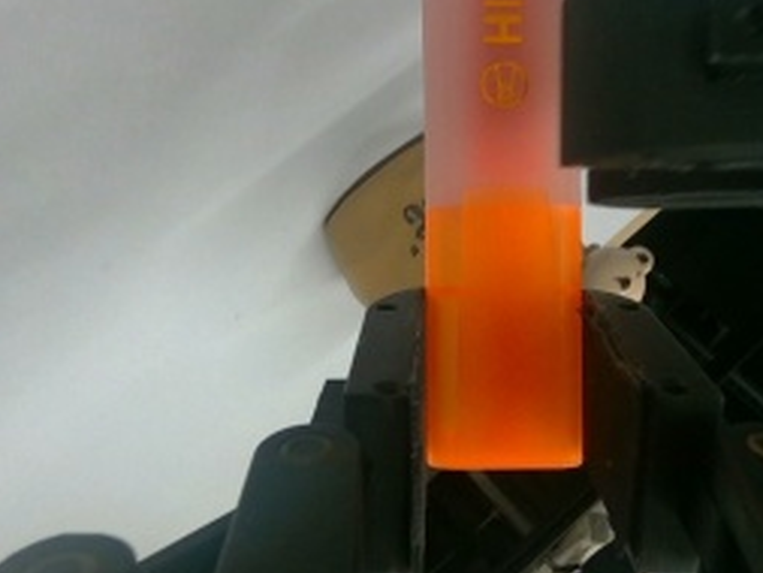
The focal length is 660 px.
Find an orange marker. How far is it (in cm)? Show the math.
Location: (502, 194)
Edges: (431, 208), (581, 207)
Size in pixels = sqrt((581 - 431)**2 + (208 - 207)**2) = 150 px
Real size ~ 2.0 cm
Distance from the camera = focal length * real size / size in pixels = 660 * 2.0 / 150 = 8.8 cm
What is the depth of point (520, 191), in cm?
8.5
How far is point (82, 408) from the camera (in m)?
0.223
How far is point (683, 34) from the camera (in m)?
0.060
